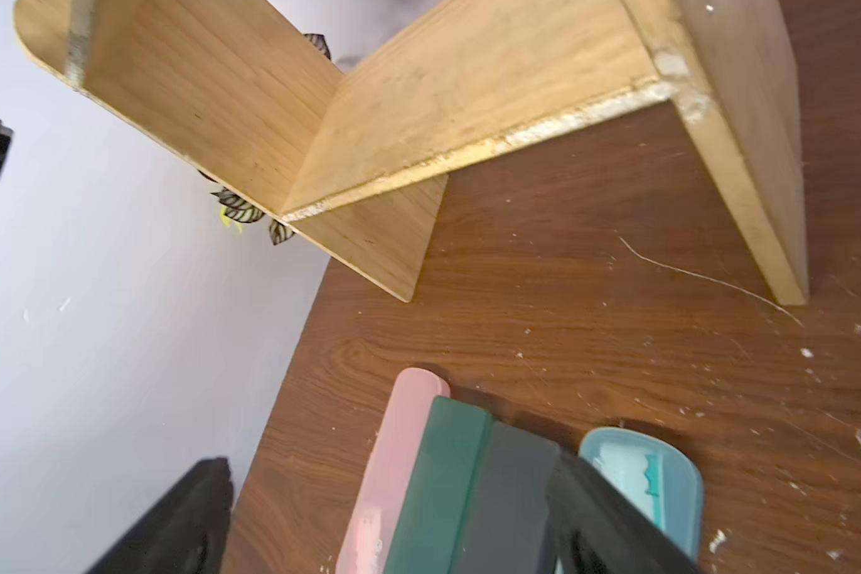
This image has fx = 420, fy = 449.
finger-to-pink case near column 417, row 386 gap: 15.6 inches
